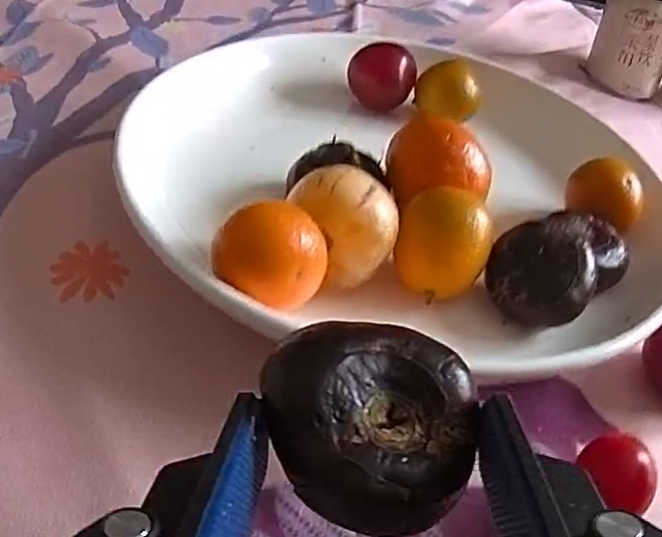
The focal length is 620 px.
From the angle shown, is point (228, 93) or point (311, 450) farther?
point (228, 93)

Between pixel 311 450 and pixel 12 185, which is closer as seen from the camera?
pixel 311 450

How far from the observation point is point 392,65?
12.54 inches

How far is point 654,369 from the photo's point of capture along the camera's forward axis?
211 millimetres

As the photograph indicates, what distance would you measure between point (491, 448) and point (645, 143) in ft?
1.160

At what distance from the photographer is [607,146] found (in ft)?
1.001

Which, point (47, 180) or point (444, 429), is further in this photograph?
point (47, 180)

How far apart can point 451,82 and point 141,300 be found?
202mm

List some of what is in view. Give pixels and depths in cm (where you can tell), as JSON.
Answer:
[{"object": "small red tomato", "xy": [618, 472], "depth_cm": 16.1}, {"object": "white plate", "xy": [179, 203]}]

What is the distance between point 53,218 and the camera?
246mm

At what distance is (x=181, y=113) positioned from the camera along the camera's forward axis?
0.277 metres

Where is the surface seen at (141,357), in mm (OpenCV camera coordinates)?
(-65, 30, 201)

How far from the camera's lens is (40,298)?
213 mm

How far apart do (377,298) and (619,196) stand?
0.122 meters

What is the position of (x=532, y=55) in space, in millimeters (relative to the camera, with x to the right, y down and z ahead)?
(164, -176, 466)

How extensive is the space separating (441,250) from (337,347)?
102 mm

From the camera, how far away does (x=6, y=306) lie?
0.208 meters

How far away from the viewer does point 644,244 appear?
249 millimetres
